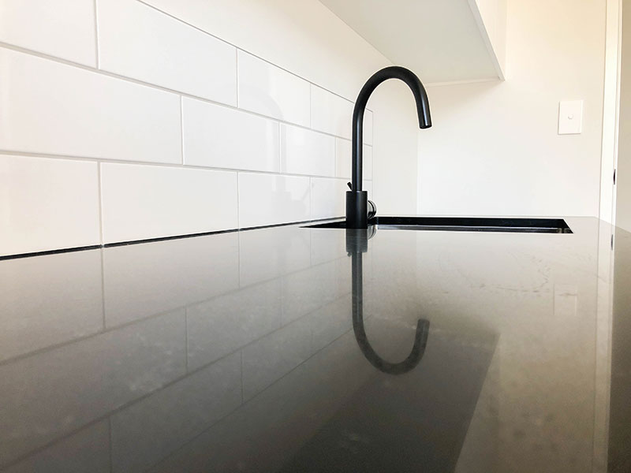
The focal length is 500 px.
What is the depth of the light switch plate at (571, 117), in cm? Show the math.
Edge pixels: (570, 100), (570, 134)
Actual span ≈ 13.0 cm
Span in pixels = 134 − 100 = 34 px
Depth = focal length × actual span ÷ span in pixels = 500 × 13.0 ÷ 34 = 191.2 cm
